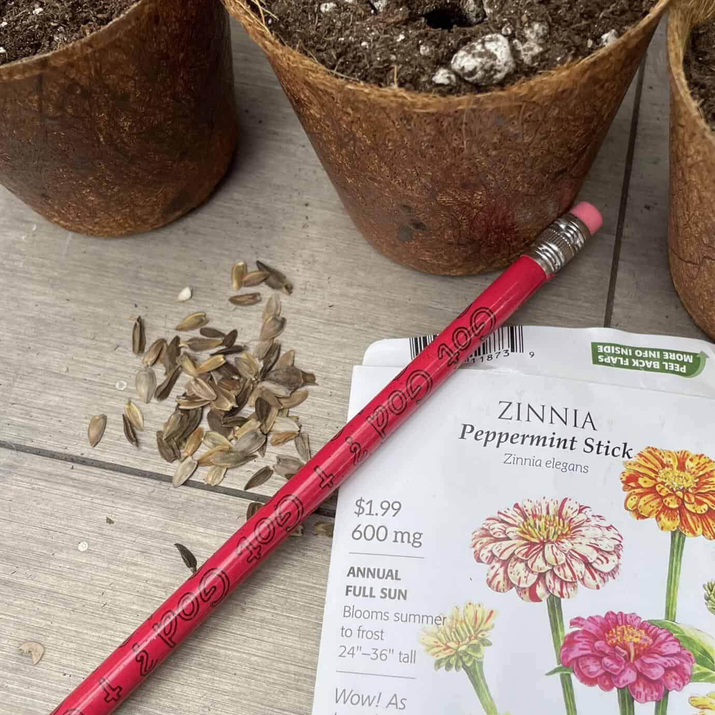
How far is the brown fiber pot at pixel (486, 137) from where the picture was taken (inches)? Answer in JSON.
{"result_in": 9.6}
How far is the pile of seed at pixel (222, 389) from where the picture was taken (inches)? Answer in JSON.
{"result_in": 11.4}
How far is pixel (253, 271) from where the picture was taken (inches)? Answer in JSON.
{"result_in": 12.2}
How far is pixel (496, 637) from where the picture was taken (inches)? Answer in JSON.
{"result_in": 10.2}
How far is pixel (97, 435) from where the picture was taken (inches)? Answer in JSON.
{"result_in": 11.3}
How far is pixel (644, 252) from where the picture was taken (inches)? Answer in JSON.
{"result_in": 12.1}
